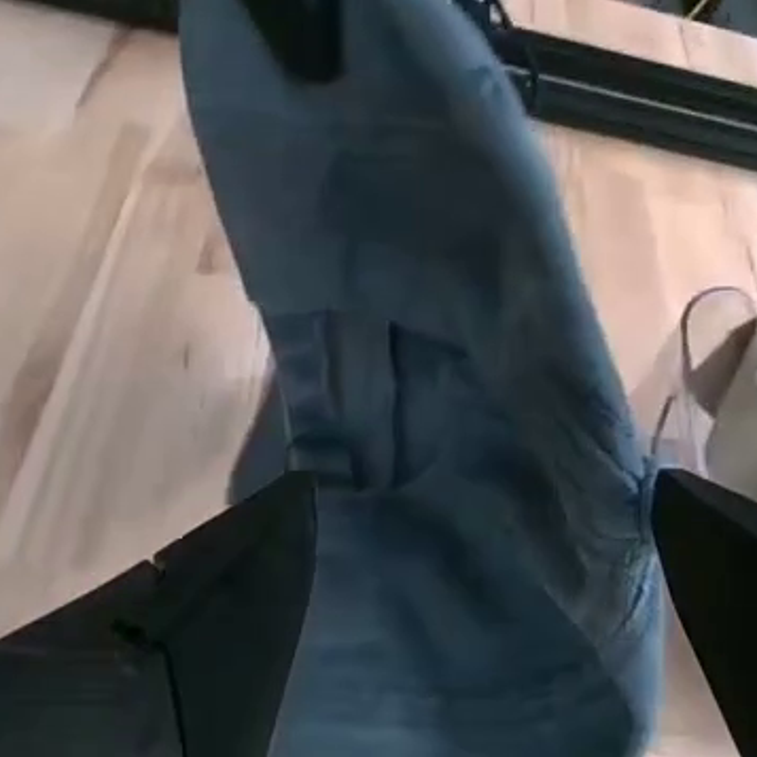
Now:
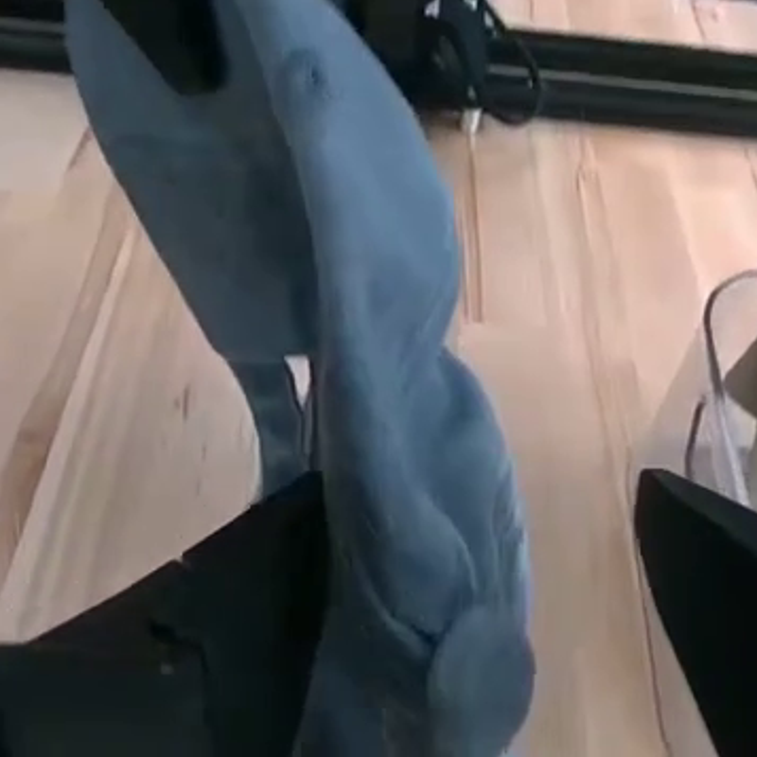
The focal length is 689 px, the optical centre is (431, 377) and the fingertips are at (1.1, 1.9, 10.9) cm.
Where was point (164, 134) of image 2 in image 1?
[262, 113]
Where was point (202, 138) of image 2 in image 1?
[300, 121]
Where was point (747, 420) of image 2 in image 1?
[705, 415]
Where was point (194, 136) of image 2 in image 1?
[292, 119]
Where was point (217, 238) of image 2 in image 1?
[286, 209]
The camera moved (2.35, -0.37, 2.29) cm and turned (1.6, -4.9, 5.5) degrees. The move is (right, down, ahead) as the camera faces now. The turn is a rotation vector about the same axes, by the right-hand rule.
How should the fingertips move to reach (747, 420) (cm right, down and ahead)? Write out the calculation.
Same point in image 1: (705, 415)
Lens distortion: small
With the camera's turn undone = (705, 415) rotated by (-1.6, 4.9, -5.5) degrees = (780, 406)
Disparity in x = 780 - 747 = 33 px
Pixels from centre = 780 - 431 = 349 px
Depth = (focal length × move right - pixels from centre × move ahead) / disparity = (689 × 2.35 - 349 × 2.29) / 33 = (1619.15 - 799.21) / 33 = 819.94 / 33 = 24.8 cm
Right of the camera = (x - centre x) × depth / focal length = (747 - 431) × 24.8 / 689 = 11.4 cm
Down from the camera = (y - centre y) × depth / focal length = (420 - 377) × 24.8 / 689 = 1.5 cm
From the fingertips = (right, down, depth) - fingertips = (11.4, 1.5, 24.8) - (1.1, 1.9, 10.9) = (10.3, -0.4, 13.9) cm
Would closing now pinch that exact spot? no
